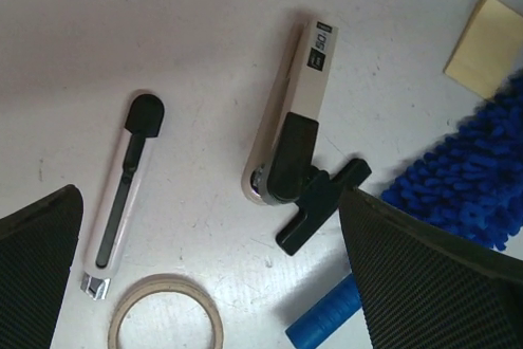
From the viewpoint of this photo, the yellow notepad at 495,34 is 0.362 m away.
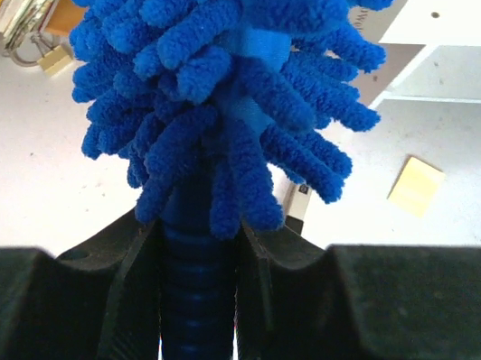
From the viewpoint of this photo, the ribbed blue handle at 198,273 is 0.097 m away.
